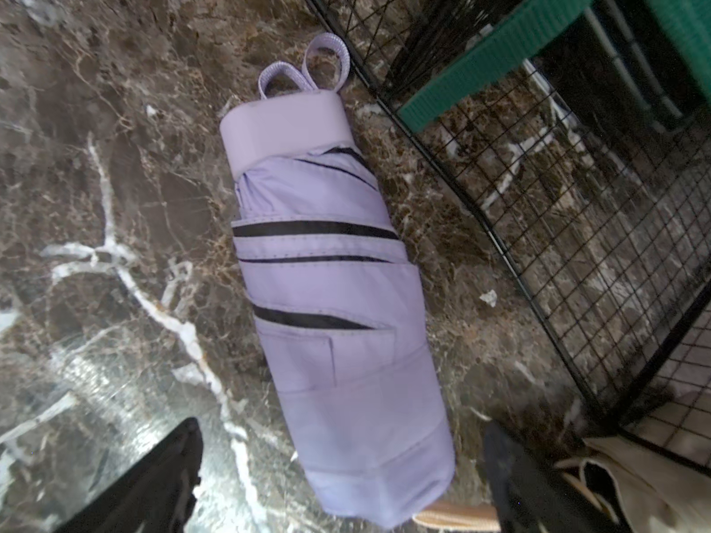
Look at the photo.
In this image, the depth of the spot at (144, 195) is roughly 12.6 centimetres.
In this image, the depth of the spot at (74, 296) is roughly 11.9 centimetres.
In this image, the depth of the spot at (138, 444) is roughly 12.4 centimetres.
